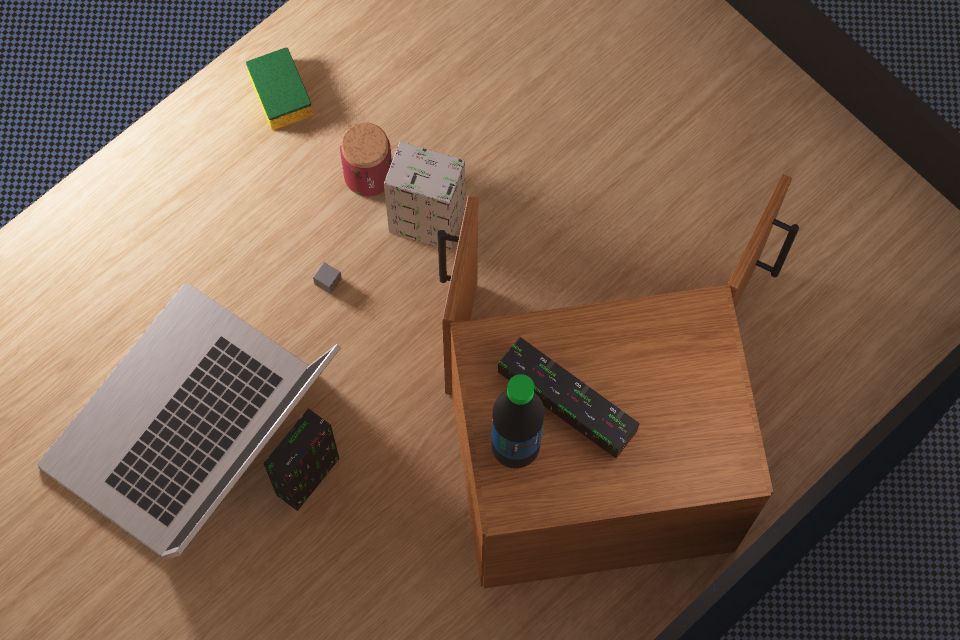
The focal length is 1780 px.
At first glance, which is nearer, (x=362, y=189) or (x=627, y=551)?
(x=627, y=551)

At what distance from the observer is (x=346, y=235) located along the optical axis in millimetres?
2625

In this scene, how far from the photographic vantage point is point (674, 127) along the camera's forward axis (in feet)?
8.823

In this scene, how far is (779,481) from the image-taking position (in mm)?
2502

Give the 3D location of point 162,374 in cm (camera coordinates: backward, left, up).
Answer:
(-253.7, 45.2, -7.8)

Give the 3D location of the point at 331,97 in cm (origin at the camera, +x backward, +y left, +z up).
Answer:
(-270.3, 22.5, 33.7)

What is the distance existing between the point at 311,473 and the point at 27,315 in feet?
1.650

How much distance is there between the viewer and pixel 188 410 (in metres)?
2.518

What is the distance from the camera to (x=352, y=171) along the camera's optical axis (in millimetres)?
2569

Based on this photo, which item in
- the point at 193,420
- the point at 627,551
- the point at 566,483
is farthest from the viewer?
the point at 193,420

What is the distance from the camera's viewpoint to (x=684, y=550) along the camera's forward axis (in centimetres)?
240.7

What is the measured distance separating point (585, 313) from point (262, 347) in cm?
53.8

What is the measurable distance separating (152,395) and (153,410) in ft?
0.073

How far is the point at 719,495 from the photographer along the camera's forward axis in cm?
217.2

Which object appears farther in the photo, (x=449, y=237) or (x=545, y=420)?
(x=449, y=237)

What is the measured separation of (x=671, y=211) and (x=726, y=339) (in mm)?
442

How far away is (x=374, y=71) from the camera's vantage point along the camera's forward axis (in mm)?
2718
